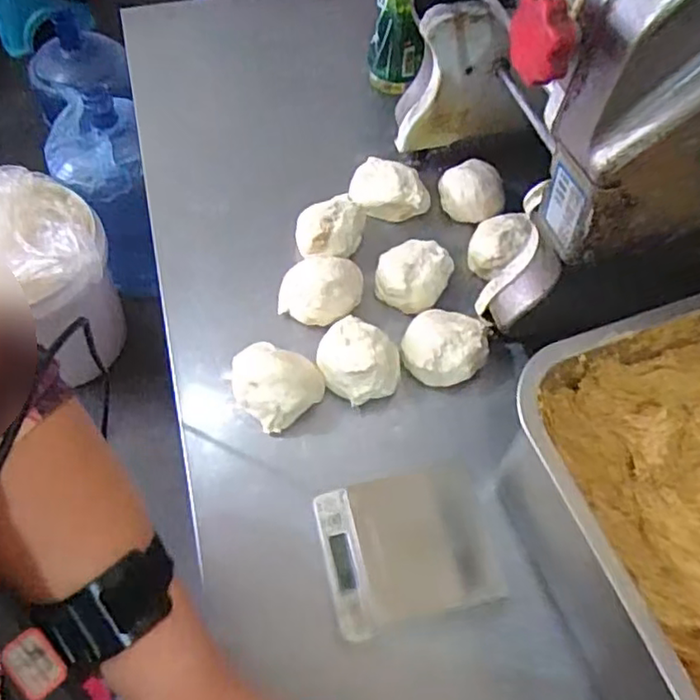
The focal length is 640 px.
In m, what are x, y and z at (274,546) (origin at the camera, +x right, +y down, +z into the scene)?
(-0.059, 0.150, 0.509)

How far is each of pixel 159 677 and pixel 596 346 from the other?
1.051ft

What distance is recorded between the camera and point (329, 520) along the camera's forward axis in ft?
1.67

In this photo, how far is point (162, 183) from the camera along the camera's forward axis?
1.07 meters

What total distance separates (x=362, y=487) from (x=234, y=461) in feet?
0.36

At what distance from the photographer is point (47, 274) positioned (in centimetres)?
104.3

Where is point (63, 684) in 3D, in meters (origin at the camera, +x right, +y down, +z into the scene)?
(-0.131, 0.152, 0.302)

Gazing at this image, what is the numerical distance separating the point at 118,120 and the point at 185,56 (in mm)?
413

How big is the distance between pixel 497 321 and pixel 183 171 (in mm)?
680

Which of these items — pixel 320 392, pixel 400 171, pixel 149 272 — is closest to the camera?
pixel 320 392

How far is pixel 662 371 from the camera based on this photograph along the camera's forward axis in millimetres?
482

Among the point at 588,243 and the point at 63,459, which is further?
the point at 588,243

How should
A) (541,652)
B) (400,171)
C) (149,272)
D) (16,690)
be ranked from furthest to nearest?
(149,272), (400,171), (541,652), (16,690)

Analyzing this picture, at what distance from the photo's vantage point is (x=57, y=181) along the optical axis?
1195mm

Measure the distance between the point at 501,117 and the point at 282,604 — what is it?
512 mm

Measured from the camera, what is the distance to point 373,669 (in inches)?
18.80

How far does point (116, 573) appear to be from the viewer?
1.061 ft

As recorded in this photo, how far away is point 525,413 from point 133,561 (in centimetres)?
24.0

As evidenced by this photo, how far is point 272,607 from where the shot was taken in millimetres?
493

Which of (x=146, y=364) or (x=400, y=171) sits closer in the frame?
(x=400, y=171)

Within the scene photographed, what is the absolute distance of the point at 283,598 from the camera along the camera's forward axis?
49.6cm

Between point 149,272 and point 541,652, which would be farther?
point 149,272

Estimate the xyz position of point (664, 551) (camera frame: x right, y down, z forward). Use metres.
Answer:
(0.218, 0.139, 0.473)
